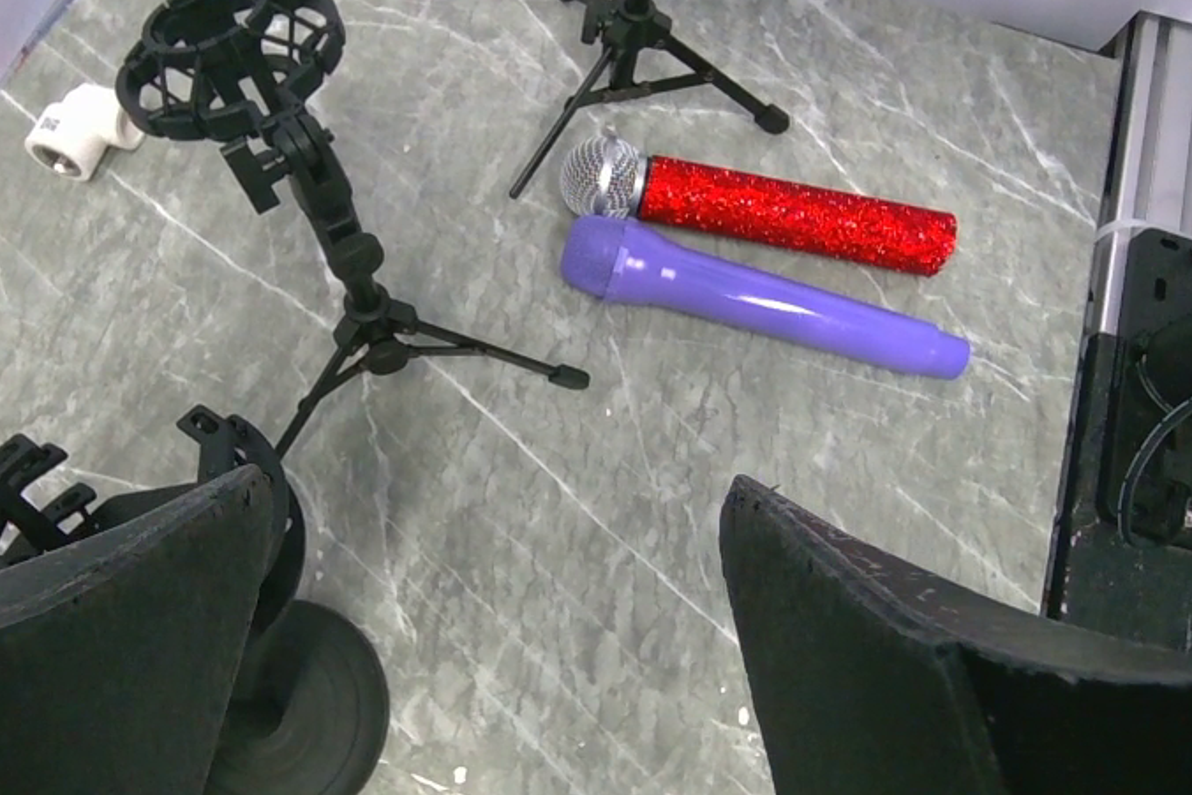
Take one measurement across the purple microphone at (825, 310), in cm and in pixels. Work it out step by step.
Actual size ~ 23.3 cm
Endpoints: (565, 247), (969, 346)
Size in the image = sqrt((969 - 565)**2 + (346 - 247)**2) = 416 px
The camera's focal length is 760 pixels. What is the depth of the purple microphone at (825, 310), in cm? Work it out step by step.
Depth = focal length * actual size / size in the image = 760 * 23.3 / 416 = 42.6 cm
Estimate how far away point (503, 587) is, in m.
0.398
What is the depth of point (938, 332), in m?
0.425
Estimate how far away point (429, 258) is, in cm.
46.6
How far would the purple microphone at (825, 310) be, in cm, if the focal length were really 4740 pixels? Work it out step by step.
Depth = focal length * actual size / size in the image = 4740 * 23.3 / 416 = 265.5 cm
